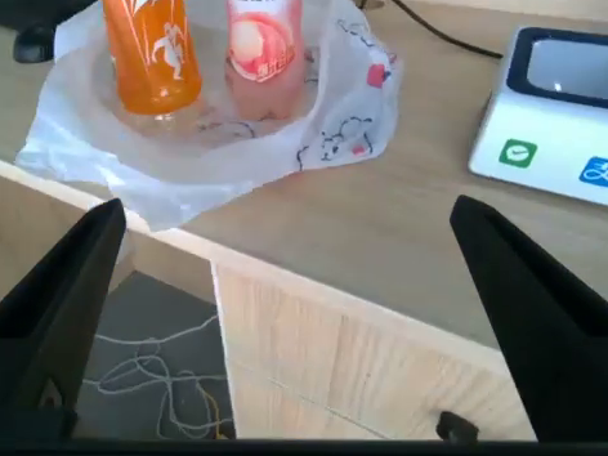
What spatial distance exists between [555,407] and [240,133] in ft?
0.925

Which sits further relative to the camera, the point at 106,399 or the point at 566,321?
the point at 106,399

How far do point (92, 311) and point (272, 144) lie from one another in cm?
17.7

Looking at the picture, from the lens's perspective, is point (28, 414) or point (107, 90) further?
point (107, 90)

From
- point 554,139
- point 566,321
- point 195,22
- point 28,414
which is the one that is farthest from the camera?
point 195,22

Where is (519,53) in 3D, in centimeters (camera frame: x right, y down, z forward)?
(13.9, -11.4, 29.4)

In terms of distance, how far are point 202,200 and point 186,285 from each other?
1.094 metres

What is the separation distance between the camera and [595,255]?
0.849ft

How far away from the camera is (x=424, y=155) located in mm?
316

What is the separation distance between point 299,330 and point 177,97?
0.633 feet

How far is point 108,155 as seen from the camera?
9.48 inches

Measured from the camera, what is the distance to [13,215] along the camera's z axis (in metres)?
0.955

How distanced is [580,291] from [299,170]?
19.3 cm

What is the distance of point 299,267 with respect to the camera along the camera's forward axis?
243 millimetres

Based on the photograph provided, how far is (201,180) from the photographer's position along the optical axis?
22.7 centimetres

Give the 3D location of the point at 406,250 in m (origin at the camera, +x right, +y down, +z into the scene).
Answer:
(0.058, 0.013, 0.254)

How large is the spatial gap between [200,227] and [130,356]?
1070mm

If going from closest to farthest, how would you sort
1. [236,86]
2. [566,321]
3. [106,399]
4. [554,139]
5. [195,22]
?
[566,321], [554,139], [236,86], [195,22], [106,399]

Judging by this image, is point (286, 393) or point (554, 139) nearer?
point (554, 139)

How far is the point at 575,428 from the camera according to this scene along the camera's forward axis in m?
0.081

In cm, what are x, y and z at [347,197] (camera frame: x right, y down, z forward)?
(2.7, -2.0, 28.2)

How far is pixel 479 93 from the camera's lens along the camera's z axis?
37.7cm

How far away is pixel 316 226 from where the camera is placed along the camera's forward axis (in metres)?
0.264
